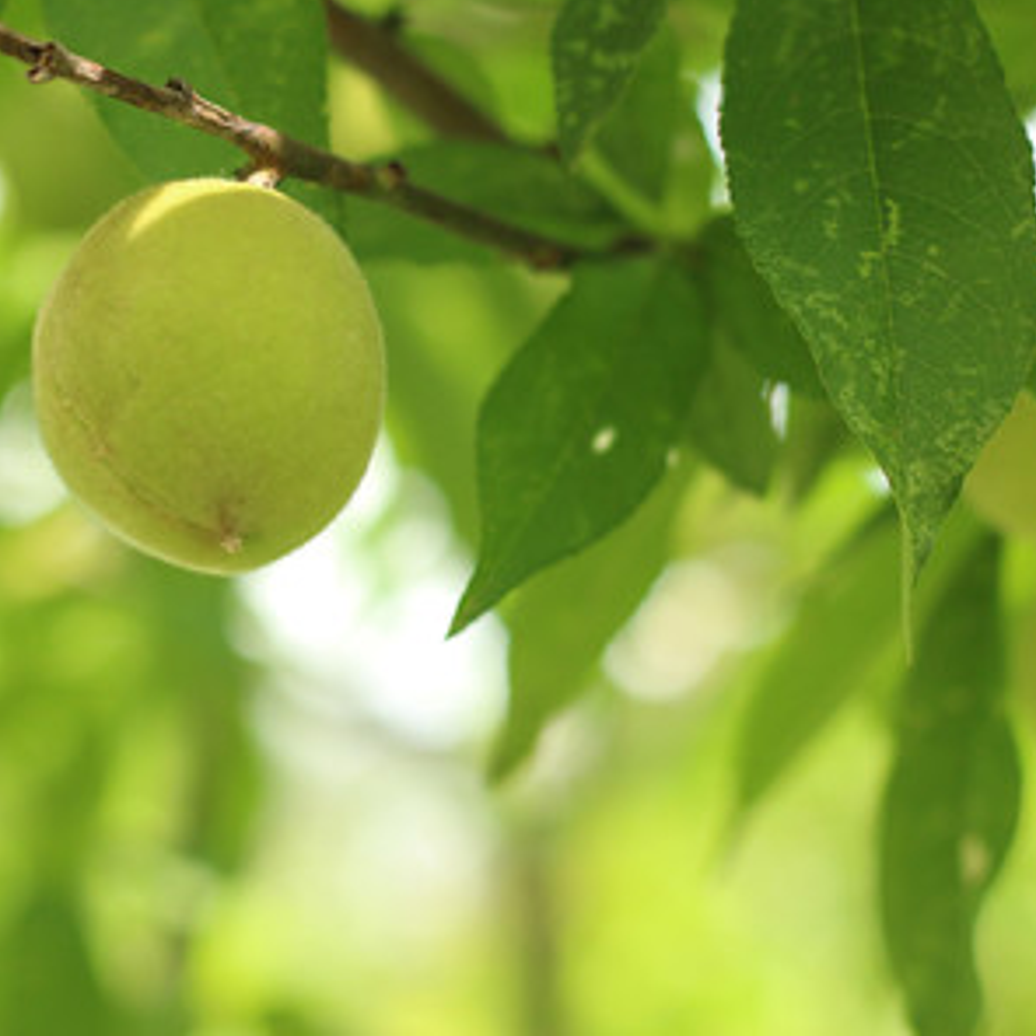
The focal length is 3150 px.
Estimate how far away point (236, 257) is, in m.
0.350
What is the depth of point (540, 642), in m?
0.459
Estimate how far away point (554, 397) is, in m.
0.405
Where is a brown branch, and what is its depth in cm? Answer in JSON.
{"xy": [292, 152], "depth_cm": 37.0}
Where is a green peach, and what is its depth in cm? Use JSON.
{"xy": [211, 372], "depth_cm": 35.1}
